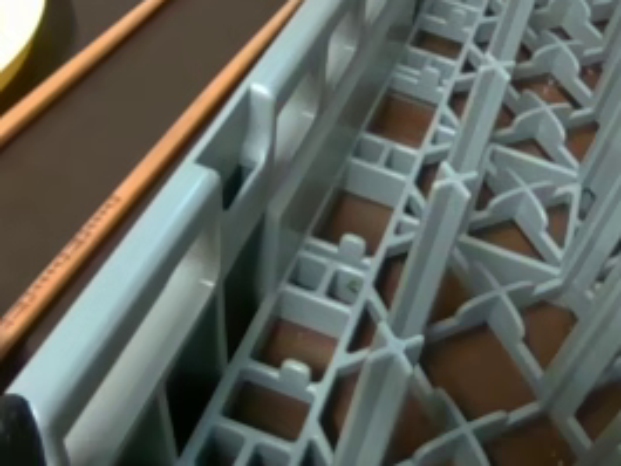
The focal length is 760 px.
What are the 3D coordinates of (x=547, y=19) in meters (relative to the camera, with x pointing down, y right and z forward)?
(-0.114, 0.126, 0.387)

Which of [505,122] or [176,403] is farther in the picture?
[505,122]

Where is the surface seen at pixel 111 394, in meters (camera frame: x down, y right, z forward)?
(0.033, -0.040, 0.163)

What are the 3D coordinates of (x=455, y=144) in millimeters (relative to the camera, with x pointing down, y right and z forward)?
(-29, 48, 244)

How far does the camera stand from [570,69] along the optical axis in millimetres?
352

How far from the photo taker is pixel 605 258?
0.26 m

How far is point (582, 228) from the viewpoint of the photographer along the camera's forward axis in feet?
0.85

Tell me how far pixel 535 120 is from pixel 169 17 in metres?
0.18

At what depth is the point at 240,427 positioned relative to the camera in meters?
0.23

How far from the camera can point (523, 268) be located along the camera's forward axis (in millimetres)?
272

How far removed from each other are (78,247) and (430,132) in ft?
0.47

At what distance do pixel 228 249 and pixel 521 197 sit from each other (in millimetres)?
138

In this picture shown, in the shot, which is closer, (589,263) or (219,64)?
(589,263)

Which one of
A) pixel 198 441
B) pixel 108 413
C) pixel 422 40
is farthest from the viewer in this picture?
pixel 422 40

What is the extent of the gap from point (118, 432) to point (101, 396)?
0.02 meters

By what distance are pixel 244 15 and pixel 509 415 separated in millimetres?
231

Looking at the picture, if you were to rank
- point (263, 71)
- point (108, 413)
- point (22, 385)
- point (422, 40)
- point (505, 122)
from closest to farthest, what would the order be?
1. point (22, 385)
2. point (108, 413)
3. point (263, 71)
4. point (505, 122)
5. point (422, 40)

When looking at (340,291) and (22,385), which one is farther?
(340,291)

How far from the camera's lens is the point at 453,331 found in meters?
0.26

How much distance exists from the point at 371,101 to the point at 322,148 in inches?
2.46

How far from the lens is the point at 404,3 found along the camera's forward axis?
1.033 ft

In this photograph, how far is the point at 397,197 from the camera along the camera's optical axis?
29.7 centimetres

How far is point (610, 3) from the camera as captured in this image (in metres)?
0.40
